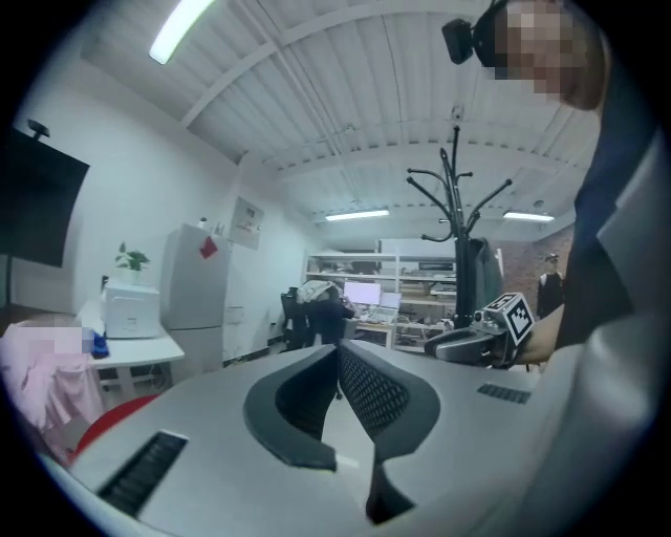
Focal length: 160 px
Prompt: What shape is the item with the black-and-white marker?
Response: It is roughly cube-shaped, with flat faces.

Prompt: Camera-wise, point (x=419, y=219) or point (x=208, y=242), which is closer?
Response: Looking at point (x=419, y=219) and point (x=208, y=242), the camera sits closer to point (x=208, y=242).

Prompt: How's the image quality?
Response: Slightly hazy, with fisheye distortion

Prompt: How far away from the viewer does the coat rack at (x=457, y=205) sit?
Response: In camera coordinates, the coat rack at (x=457, y=205) has a depth of 0.44 m.

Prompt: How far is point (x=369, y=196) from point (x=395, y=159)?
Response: Measured in 3D, the distance from point (x=369, y=196) to point (x=395, y=159) is 1.16 m.

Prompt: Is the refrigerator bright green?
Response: No, the refrigerator is a pale white or grey.

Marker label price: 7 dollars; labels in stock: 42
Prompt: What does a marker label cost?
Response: A marker label costs 7 dollars.

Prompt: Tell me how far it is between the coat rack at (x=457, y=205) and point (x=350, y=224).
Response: In the real scene, the coat rack at (x=457, y=205) and point (x=350, y=224) are separated by 3.52 m, point to point.

